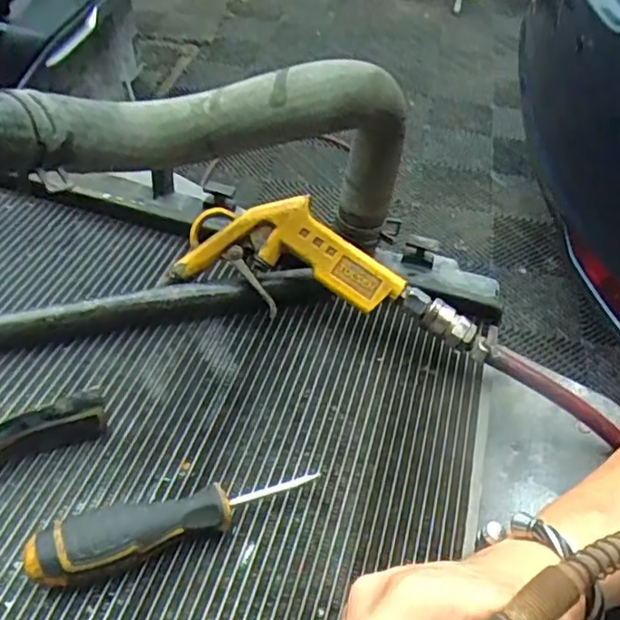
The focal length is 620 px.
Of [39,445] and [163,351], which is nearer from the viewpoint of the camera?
[39,445]

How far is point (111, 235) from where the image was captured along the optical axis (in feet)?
1.625

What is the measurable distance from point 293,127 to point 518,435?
0.844 feet

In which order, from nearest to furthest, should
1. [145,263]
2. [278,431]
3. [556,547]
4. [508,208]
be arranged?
[556,547] < [278,431] < [145,263] < [508,208]

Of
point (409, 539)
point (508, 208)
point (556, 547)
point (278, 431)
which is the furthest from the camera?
point (508, 208)

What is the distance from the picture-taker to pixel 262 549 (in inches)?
12.81

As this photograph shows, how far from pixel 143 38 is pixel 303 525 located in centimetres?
211.7

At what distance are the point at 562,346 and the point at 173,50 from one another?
1.624 meters

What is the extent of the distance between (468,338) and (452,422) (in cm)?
5.6

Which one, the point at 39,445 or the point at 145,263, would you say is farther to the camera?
the point at 145,263

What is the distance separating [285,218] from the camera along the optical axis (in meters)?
0.427

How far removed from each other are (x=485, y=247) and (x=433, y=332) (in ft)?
3.972

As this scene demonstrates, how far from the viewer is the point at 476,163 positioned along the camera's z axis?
186.1 centimetres

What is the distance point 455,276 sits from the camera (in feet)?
1.599

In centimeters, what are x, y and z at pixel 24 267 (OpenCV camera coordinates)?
(-20.9, -3.0, 46.5)

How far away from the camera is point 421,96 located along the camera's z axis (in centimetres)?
198.1

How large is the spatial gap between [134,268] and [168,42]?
6.441 ft

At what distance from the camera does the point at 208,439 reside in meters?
0.370

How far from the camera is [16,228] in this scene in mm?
482

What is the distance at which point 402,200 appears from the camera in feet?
5.562

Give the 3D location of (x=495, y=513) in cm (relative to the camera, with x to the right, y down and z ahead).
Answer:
(11.9, 13.0, 38.8)

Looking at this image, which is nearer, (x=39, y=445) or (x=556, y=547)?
(x=556, y=547)

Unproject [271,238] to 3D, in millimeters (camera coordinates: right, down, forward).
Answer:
(-26, -48, 426)
